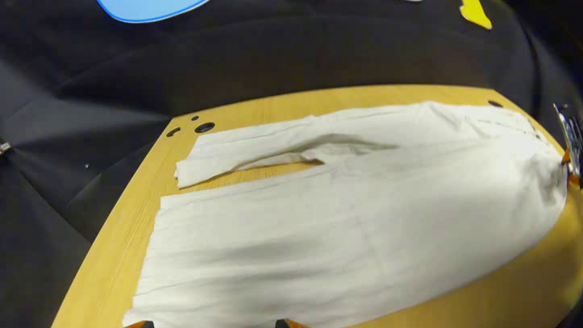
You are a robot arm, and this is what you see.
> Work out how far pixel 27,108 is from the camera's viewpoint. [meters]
Around 0.455 m.
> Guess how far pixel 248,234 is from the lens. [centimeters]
Around 31.3 cm.
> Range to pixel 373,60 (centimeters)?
Depth: 61.6 cm.
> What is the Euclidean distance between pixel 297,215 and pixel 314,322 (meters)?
They're about 0.157 m apart.
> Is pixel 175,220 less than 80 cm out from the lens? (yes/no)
Yes
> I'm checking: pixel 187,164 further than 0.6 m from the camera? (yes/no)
No
